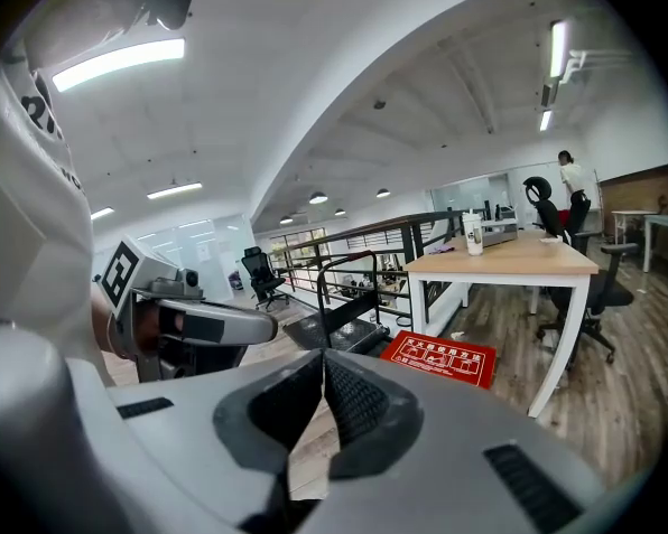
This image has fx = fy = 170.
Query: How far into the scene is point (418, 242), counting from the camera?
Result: 4.0 feet
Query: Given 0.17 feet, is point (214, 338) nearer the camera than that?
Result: no
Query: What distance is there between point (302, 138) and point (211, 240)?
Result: 12.7 feet
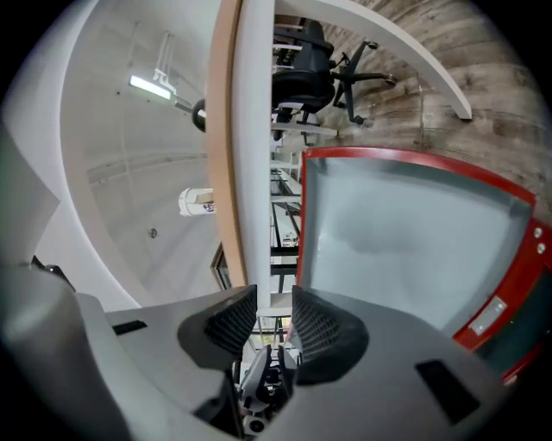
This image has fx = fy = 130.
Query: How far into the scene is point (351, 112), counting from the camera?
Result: 2.2 feet
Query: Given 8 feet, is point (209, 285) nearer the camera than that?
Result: no
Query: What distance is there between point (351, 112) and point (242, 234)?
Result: 3.7 feet
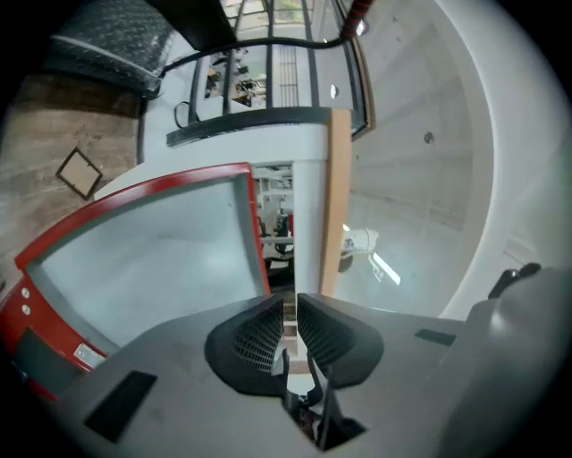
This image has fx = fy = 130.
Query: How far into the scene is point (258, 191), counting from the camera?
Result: 7.8 feet
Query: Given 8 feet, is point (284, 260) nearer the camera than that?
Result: yes
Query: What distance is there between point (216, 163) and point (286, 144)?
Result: 0.4 feet
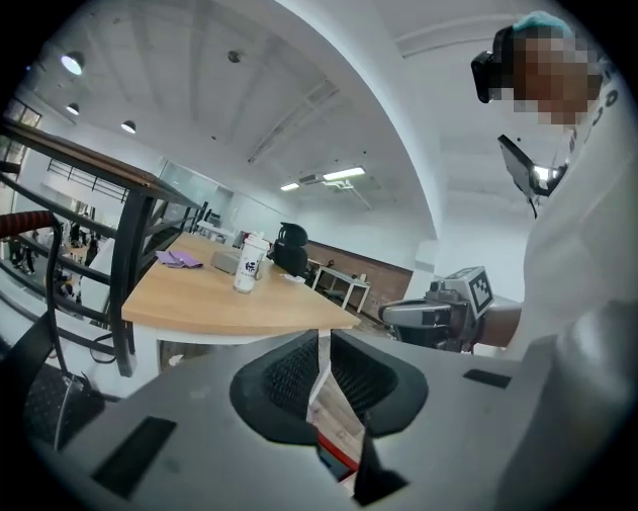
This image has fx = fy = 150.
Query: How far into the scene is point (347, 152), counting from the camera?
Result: 10.1 feet
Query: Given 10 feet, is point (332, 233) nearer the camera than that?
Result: no
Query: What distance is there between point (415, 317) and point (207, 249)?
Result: 3.4 feet
